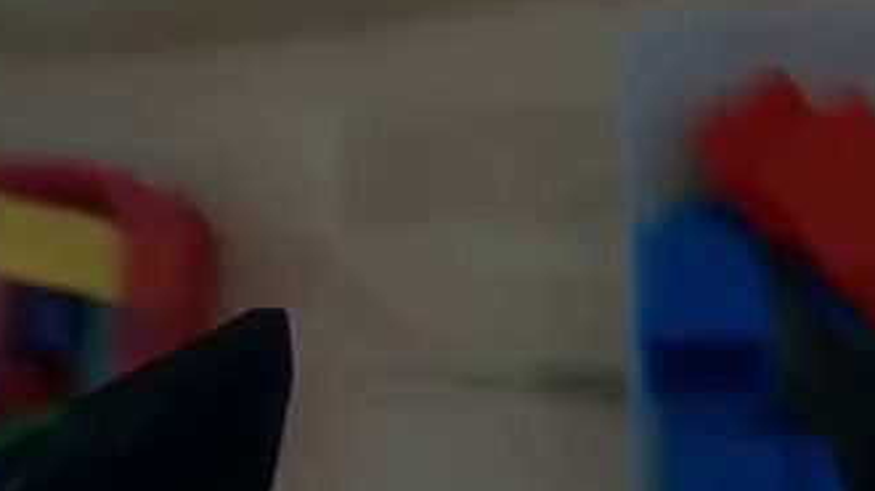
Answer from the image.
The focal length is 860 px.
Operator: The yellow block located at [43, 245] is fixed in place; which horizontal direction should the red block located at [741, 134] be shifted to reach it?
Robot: left
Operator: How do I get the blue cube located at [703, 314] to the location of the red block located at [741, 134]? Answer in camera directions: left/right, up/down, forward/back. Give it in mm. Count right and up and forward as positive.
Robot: (16, 47, 21)
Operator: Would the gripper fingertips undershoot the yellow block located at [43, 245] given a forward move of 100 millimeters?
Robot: Yes.
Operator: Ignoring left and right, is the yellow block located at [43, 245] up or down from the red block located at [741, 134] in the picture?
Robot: down
